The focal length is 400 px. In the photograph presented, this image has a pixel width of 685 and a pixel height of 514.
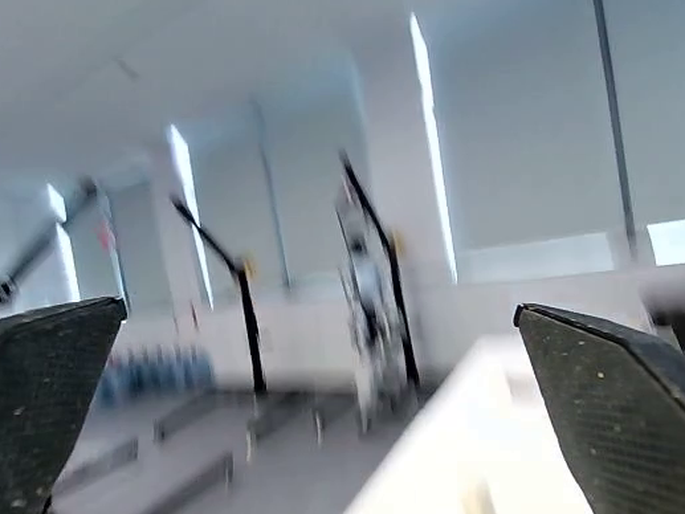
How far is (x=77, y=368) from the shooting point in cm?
7.4

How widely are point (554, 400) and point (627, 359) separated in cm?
2.2

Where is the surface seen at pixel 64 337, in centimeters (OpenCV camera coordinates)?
(-5.0, 1.4, 7.0)

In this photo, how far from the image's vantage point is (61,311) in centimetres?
7.3

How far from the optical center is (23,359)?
2.40 inches

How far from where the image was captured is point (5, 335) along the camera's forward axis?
0.059m

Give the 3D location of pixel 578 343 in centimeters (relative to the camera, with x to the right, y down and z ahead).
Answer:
(4.1, 1.5, 7.2)

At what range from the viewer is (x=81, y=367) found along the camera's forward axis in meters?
0.075

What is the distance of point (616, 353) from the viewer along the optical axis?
0.203ft

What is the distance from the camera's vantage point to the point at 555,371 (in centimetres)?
7.8

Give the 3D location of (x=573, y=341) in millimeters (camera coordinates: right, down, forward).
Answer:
(41, 15, 73)

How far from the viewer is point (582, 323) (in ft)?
0.238

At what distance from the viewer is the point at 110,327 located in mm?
85
